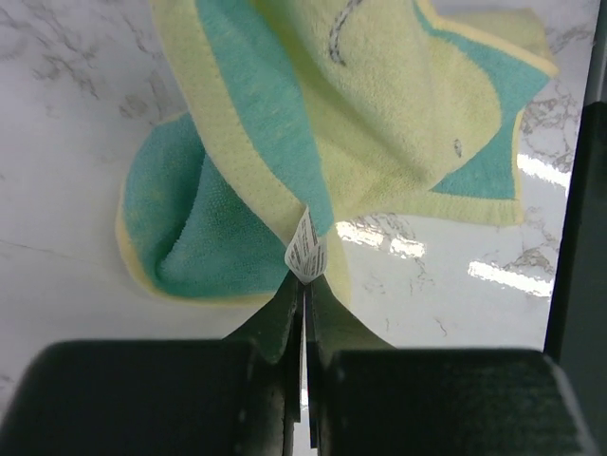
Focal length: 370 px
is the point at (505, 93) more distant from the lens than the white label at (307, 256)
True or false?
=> true
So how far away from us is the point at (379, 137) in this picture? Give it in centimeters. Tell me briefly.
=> The depth of the point at (379, 137) is 17.3cm.
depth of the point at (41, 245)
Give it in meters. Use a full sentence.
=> The distance between the lens and the point at (41, 245) is 0.173m.
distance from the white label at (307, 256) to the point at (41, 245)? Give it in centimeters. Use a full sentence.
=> The direct distance between the white label at (307, 256) and the point at (41, 245) works out to 13.3cm.
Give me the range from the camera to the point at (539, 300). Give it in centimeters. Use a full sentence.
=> The estimated depth of the point at (539, 300) from the camera is 24.4cm.
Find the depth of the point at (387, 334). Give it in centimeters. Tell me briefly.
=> The point at (387, 334) appears at a camera distance of 21.4cm.
